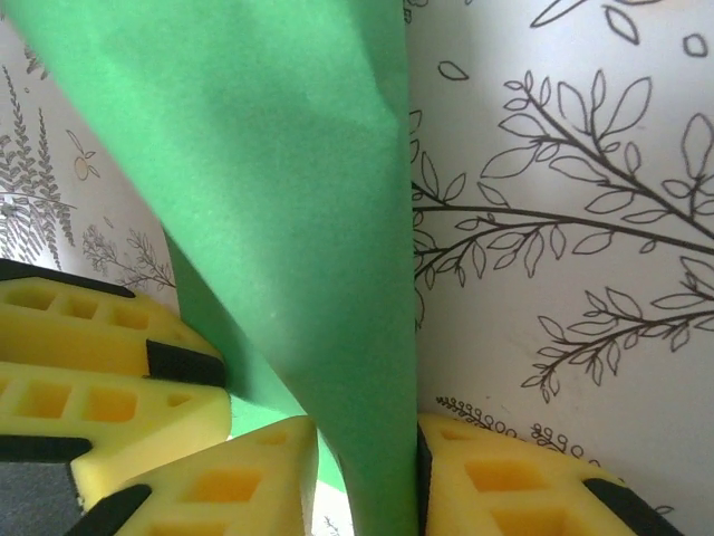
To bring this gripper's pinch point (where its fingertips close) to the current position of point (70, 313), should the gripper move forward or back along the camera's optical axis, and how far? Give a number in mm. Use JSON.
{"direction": "forward", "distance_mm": 24}

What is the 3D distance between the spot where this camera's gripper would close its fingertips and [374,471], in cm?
1.5

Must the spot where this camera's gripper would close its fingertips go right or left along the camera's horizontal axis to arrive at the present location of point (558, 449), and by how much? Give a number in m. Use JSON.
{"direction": "right", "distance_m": 0.034}

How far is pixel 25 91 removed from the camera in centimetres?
15.7

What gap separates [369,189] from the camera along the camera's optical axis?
0.070 meters

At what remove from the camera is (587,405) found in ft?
0.235

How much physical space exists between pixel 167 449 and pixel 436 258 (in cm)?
7.1

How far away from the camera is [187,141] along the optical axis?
0.066m

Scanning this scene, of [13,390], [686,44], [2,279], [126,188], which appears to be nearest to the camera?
[686,44]

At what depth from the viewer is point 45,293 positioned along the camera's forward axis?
11.5cm

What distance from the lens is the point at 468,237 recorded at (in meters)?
0.077

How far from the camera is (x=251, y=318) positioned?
0.073 m

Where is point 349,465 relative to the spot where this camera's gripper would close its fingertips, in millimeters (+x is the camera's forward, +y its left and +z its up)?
(-14, 3, 0)

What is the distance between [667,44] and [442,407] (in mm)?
69

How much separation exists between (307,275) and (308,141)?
0.021 m

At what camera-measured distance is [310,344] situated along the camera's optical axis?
0.073 m

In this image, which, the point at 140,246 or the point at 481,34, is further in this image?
the point at 140,246

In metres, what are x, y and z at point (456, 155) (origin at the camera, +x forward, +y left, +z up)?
(0.075, -0.017, 0.019)

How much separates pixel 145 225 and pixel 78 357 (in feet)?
0.141

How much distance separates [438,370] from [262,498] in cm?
4.1

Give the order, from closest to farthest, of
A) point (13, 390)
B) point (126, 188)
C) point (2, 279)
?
point (13, 390) < point (2, 279) < point (126, 188)

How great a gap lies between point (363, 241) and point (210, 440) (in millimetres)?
71

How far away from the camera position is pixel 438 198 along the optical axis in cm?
7.8

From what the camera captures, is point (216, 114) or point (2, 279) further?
point (2, 279)

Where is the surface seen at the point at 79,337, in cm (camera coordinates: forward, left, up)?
(10.8, 7.0, -1.8)

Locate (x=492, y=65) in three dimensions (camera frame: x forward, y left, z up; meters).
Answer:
(0.068, -0.021, 0.032)

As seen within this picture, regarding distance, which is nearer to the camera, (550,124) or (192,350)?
(550,124)
